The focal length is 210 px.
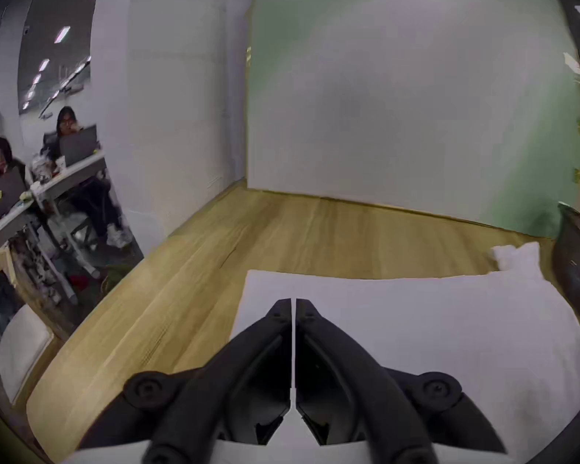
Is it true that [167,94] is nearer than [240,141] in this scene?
Yes

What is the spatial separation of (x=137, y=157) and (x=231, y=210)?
9.25 inches

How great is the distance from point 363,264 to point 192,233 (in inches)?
12.52

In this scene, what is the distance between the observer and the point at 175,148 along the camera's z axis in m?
0.34

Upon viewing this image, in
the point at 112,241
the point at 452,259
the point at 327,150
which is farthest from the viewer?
the point at 112,241

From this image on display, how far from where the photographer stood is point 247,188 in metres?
0.55

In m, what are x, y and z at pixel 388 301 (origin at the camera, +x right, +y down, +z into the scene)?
(0.131, 0.095, 0.253)

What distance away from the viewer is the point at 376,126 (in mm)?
395

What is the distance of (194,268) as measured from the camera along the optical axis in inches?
12.21

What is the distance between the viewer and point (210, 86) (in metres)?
0.38

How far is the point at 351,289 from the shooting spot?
0.28 m

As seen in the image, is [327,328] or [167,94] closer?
[327,328]

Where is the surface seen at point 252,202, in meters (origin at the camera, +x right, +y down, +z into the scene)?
(-0.089, -0.069, 0.487)

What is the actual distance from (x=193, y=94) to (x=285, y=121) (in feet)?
0.72

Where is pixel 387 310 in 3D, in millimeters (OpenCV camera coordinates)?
(125, 104, 240)

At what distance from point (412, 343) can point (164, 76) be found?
549 mm

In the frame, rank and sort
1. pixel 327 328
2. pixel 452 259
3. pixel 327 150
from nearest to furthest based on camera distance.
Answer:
pixel 327 328 → pixel 452 259 → pixel 327 150

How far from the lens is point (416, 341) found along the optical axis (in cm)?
20.0

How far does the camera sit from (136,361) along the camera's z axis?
17.4cm

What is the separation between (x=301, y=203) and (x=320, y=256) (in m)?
0.18

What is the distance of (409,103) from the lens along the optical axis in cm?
34.8

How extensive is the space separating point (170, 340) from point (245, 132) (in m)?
0.46

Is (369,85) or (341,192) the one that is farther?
(341,192)
